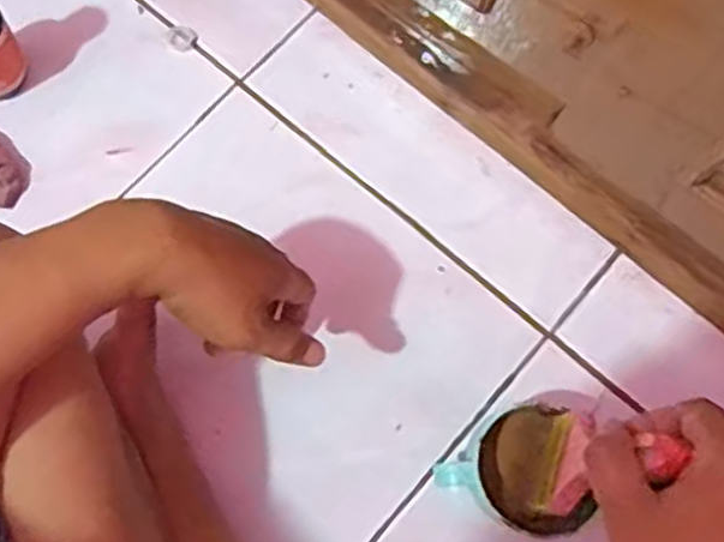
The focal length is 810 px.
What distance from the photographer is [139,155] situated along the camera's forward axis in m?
0.611

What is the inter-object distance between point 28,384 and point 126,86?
0.318m

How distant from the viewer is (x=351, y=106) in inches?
25.58

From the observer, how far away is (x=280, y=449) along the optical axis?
0.569 meters

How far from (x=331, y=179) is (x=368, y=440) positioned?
7.61 inches

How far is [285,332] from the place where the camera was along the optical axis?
0.447 m

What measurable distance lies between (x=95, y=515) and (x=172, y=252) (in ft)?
0.483

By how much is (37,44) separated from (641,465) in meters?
0.526

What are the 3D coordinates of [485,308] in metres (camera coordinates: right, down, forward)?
(0.084, 0.027, 0.614)

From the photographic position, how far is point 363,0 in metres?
0.632

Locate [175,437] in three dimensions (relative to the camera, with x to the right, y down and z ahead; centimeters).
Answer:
(-12.3, 10.9, 51.9)

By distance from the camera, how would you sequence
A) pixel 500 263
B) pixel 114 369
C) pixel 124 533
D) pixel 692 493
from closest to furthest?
pixel 692 493 → pixel 124 533 → pixel 114 369 → pixel 500 263

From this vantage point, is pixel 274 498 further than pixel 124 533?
Yes

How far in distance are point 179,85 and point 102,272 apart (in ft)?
1.034

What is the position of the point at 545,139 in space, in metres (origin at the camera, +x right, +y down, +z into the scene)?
(0.130, -0.098, 0.631)

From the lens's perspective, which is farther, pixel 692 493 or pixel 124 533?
pixel 124 533

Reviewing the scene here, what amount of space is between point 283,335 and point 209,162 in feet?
0.714

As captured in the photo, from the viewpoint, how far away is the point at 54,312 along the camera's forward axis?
13.61 inches

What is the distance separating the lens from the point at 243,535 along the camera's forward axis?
54.9 centimetres

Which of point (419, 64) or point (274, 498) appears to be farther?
point (419, 64)

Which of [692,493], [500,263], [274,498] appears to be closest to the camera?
[692,493]

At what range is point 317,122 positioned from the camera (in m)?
0.638

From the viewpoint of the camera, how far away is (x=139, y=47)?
63.6 cm
